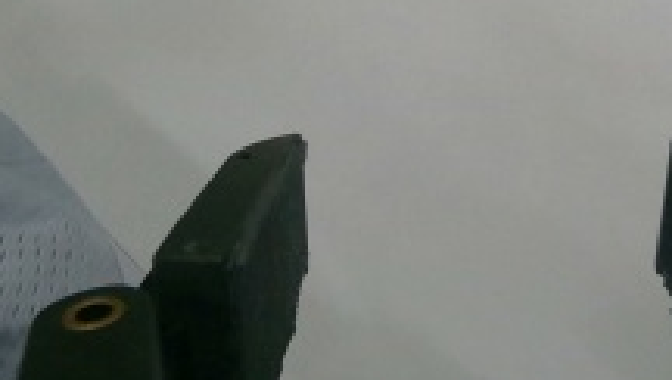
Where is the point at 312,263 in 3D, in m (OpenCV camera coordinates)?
(-0.006, 0.022, 0.207)

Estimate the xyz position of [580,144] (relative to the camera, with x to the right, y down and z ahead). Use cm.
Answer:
(7.9, -1.4, 20.9)

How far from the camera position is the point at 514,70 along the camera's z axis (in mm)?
228

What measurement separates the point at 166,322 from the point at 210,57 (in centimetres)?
19.5

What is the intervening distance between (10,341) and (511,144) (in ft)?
0.503

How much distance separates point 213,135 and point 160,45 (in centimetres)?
5.2

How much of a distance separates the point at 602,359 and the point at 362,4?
155 millimetres

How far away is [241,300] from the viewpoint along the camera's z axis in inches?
2.86

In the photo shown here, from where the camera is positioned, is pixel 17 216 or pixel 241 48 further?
pixel 241 48

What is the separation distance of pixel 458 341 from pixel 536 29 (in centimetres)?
11.8

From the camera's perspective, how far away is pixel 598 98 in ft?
0.709

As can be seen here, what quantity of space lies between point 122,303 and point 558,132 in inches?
6.79

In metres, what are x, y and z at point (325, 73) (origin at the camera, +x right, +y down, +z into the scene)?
(-0.003, -0.042, 0.243)

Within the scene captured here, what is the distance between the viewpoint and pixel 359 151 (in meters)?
0.224

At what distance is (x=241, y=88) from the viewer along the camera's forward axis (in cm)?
24.6

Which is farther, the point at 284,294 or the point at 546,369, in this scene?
the point at 546,369

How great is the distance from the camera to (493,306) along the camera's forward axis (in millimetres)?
189

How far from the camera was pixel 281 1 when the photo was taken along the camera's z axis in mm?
265

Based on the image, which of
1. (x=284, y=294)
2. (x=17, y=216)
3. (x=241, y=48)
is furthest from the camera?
(x=241, y=48)

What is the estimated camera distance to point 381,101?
232 mm

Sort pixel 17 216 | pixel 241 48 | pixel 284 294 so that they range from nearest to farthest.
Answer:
pixel 284 294 → pixel 17 216 → pixel 241 48

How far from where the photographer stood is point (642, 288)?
0.183m

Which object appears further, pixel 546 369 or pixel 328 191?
pixel 328 191
